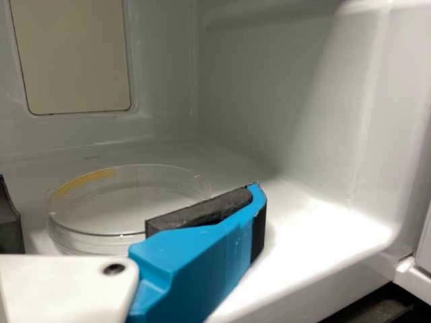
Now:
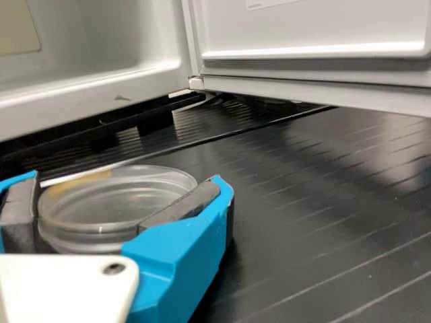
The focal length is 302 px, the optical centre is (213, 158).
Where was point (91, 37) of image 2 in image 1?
[207, 98]
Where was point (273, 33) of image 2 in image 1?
out of view
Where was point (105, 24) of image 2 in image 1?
[234, 89]
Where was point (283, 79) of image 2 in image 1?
out of view
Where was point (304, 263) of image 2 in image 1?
out of view
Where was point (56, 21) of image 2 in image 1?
[161, 68]
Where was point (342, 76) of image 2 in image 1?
out of view
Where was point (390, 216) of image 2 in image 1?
out of view
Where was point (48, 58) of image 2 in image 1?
[139, 122]
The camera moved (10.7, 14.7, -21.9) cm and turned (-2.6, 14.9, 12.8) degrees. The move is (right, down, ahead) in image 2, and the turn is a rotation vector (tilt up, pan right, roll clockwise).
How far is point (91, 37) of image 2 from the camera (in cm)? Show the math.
Match in image 1: (207, 98)
Lens distortion: small
Corrected for the turn = (207, 98) rotated by (2.6, -14.9, -12.8) degrees = (111, 93)
Shift in y = 93 - 37 = 56 px
Pixels from centre = 93 - 158 = -65 px
Depth = (focal length * move down - pixels from centre * move ahead) / shift = (302 * 14.7 - (-65) * (-21.9)) / 56 = (4439.4 - 1423.5) / 56 = 3015.9 / 56 = 53.9 cm
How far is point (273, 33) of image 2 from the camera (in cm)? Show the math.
Match in image 1: out of view, so can't triangulate
Depth by eye: about 28.1 cm
